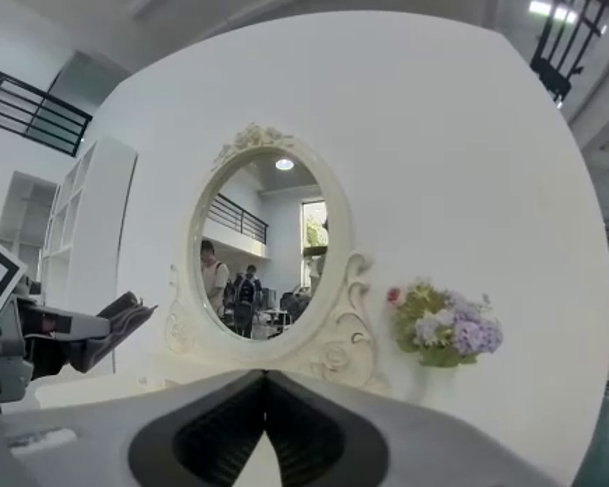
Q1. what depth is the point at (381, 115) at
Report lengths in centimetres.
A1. 55.7 cm

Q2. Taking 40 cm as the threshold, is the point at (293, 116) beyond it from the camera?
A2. yes

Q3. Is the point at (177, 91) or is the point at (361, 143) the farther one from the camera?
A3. the point at (177, 91)

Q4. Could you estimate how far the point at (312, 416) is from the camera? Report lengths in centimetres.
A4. 6.4 cm

